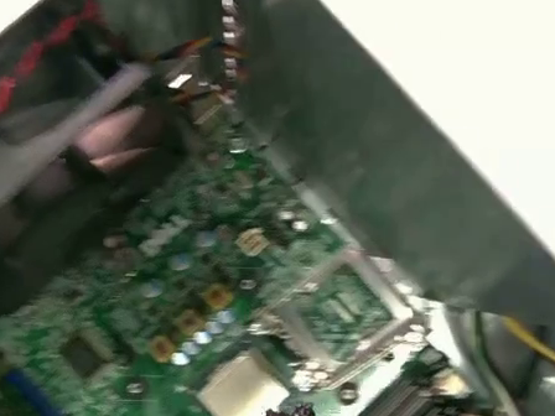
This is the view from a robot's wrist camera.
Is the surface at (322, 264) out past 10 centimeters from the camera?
yes
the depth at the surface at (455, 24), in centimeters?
It's 12 centimeters away.
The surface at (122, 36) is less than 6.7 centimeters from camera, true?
no
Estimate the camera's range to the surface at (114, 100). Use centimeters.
It's about 11 centimeters away.
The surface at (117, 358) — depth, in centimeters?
Somewhere near 24 centimeters.
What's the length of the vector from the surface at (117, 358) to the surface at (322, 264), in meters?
0.11 meters
